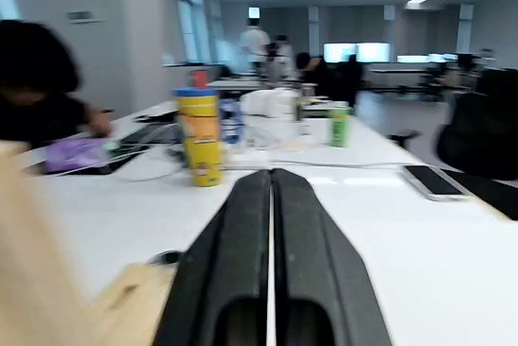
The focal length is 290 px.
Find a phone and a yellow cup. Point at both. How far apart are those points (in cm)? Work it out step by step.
Phone: at (429, 180), depth ~ 60.9 cm
Yellow cup: at (198, 104), depth ~ 56.5 cm
Difference in the image plane ~ 50.4 cm
Depth difference = 60.9 - 56.5 = 4.4 cm
Total distance = sqrt(difference in the image plane**2 + depth difference**2) = sqrt(50.4**2 + 4.4**2) = 50.6 cm
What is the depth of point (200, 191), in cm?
60.6
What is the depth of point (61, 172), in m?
0.732
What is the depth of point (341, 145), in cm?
90.2
